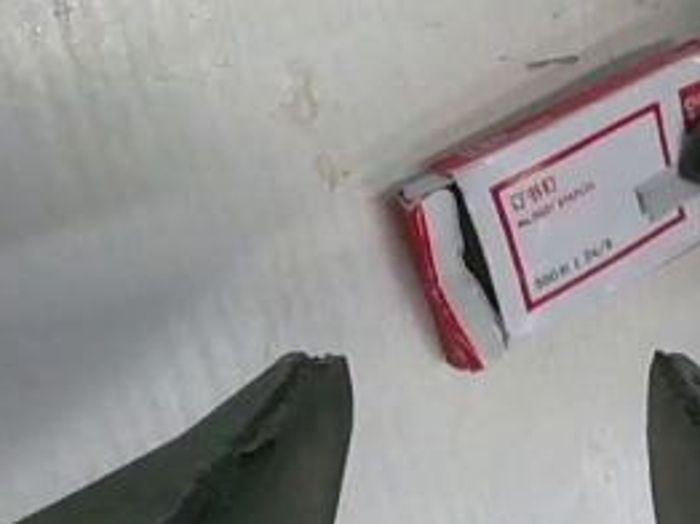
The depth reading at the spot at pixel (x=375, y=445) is 20.3 cm.
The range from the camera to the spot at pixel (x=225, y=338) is 18.3 cm.
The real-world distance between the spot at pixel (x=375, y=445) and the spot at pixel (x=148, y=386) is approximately 4.7 cm.
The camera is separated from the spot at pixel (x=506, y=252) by 19.6 cm.
